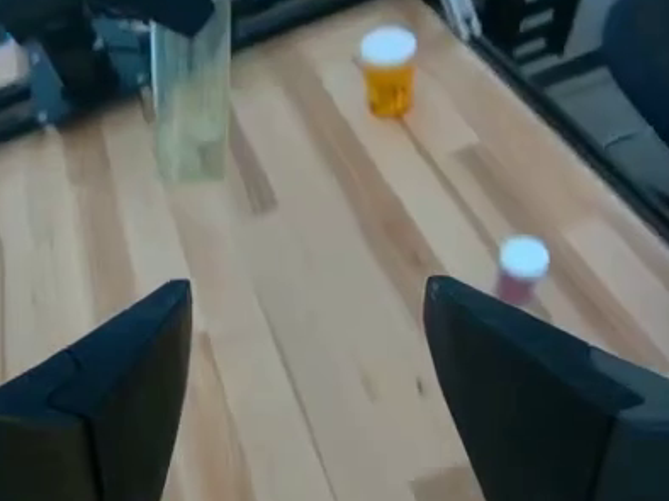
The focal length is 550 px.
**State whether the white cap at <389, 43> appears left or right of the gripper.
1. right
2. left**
1

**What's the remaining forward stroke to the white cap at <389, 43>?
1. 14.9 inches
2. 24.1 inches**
1

